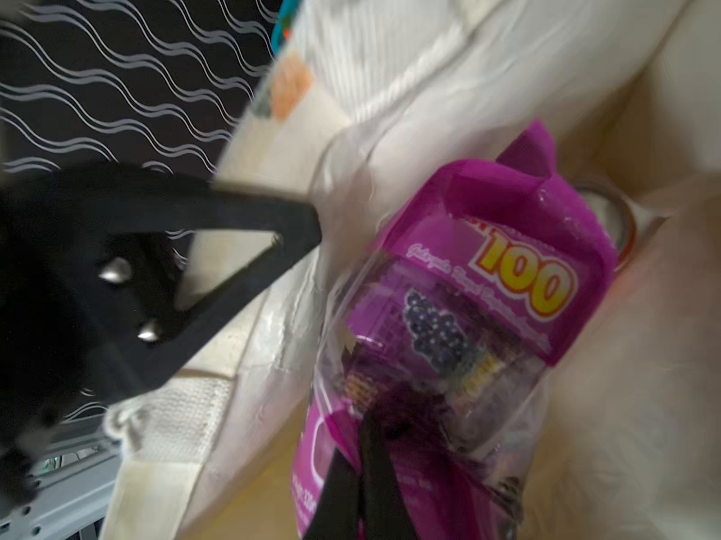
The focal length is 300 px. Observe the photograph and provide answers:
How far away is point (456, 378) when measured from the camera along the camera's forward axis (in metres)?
0.10

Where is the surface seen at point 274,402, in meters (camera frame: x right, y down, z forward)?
(-0.042, 0.061, 0.150)

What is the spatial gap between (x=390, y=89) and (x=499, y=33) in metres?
0.03

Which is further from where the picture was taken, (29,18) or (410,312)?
(29,18)

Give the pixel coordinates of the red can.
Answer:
(619, 225)

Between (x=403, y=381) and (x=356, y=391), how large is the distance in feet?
0.05

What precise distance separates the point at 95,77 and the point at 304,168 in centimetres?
44.7

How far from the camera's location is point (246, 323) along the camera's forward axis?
12.2cm

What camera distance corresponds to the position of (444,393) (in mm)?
96

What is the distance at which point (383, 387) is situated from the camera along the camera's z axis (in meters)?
0.09

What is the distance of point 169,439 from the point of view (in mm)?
126

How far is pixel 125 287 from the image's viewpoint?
91 millimetres

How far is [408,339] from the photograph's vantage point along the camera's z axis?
9.6 centimetres

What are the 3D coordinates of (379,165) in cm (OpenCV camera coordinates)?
(0.7, -3.8, 11.5)

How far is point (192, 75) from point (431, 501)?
546 mm

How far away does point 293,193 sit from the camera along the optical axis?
10.5cm

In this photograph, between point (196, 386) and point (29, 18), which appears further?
point (29, 18)

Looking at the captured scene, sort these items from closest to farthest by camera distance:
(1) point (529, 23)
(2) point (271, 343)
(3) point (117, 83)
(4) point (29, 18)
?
(1) point (529, 23) → (2) point (271, 343) → (4) point (29, 18) → (3) point (117, 83)
